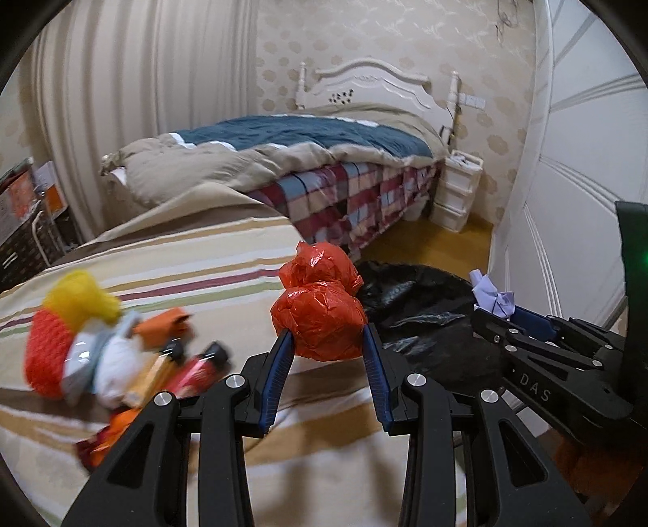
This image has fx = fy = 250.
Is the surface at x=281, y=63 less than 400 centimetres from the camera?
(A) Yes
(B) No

A

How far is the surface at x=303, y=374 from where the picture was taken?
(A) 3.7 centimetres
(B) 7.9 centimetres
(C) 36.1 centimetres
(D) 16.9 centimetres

D

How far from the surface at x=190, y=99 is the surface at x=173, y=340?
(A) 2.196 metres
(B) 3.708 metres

A

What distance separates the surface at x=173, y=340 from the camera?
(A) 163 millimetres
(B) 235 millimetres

A

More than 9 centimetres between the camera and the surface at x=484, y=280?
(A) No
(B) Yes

B

